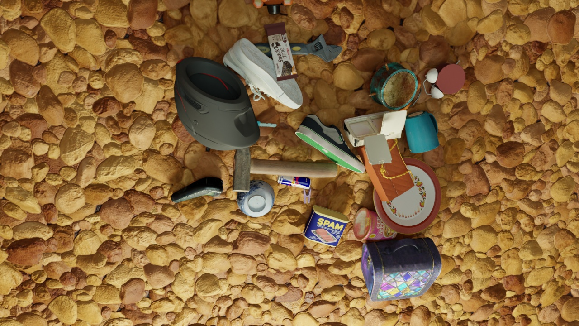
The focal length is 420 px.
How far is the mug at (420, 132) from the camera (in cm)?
119.4
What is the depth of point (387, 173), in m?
1.16
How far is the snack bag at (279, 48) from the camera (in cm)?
106.6
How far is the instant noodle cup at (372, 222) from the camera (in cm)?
125.5
